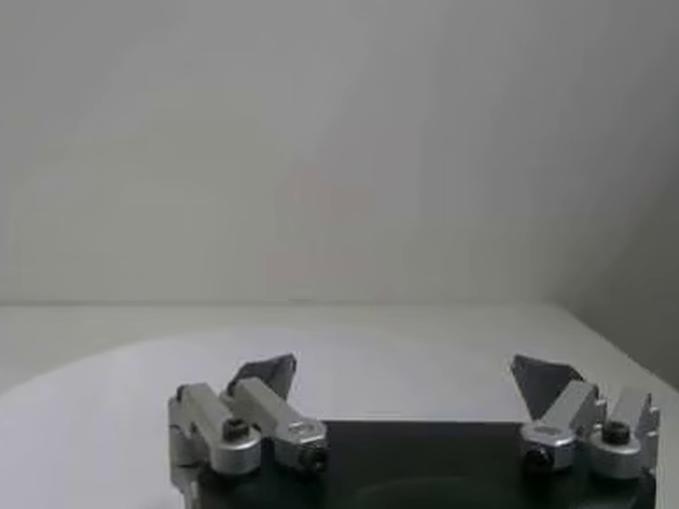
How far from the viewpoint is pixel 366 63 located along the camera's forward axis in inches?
22.27

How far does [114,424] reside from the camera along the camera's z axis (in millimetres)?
354

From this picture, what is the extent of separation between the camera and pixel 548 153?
1.951 ft

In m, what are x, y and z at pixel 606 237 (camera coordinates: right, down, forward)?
(0.299, -0.020, 0.619)

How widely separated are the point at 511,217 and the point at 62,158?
0.464 m

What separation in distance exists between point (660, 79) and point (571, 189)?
0.491ft

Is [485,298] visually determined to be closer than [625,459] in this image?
No

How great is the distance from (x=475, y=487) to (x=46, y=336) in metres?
0.482

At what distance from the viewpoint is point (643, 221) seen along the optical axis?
617 mm

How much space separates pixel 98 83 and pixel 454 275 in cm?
41.0

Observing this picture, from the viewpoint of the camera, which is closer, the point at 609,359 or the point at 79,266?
the point at 609,359

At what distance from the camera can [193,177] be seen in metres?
0.586

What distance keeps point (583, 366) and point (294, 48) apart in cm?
39.5

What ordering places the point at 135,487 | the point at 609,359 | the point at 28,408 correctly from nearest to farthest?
1. the point at 135,487
2. the point at 28,408
3. the point at 609,359

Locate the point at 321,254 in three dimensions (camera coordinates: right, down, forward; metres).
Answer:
(-0.018, -0.001, 0.611)

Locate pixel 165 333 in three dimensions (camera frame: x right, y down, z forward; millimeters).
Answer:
(-156, 70, 531)

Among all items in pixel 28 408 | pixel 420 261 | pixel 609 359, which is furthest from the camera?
pixel 420 261

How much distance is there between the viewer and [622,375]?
0.440 meters

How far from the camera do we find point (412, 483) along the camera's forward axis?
0.445 ft

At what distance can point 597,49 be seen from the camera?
1.873 feet

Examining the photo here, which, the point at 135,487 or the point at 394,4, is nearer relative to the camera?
the point at 135,487

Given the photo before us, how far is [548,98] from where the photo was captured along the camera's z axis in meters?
0.581

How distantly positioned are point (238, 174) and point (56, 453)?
331mm
